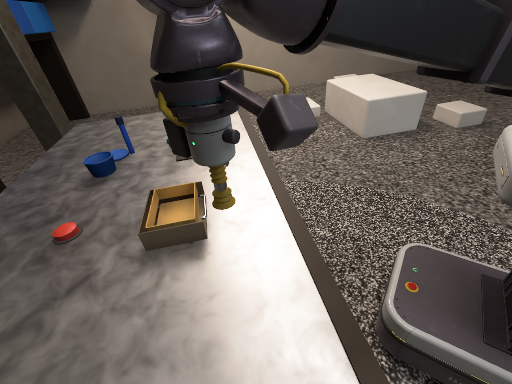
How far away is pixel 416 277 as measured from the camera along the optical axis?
3.480 ft

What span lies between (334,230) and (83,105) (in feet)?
14.667

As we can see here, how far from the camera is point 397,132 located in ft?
9.010

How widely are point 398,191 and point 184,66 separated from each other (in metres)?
2.116

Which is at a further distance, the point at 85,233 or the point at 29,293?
the point at 85,233

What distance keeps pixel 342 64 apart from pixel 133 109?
390.9cm

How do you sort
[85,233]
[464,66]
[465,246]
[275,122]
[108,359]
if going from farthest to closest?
1. [465,246]
2. [85,233]
3. [108,359]
4. [464,66]
5. [275,122]

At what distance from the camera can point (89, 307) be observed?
18.30 inches

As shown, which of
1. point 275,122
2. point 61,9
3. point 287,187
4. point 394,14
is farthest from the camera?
point 61,9

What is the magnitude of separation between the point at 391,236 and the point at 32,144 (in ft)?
14.513

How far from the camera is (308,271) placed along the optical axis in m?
0.488

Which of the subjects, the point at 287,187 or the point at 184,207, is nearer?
the point at 184,207

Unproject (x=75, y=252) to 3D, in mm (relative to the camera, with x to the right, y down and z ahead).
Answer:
(-419, 141, 583)

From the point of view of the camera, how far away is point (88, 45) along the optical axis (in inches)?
150.48

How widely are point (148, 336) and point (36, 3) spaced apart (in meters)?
4.600

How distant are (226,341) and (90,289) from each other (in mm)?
302

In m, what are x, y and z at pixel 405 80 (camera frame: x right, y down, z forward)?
(2.654, -1.979, 4.452)

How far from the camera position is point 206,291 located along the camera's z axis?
1.546 ft

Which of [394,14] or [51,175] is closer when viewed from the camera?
[394,14]

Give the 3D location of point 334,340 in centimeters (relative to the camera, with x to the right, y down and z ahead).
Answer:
(12.0, 22.8, 38.4)

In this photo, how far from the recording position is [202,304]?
0.451 m

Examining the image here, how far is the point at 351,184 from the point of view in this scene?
6.766ft

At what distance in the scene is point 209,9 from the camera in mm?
152
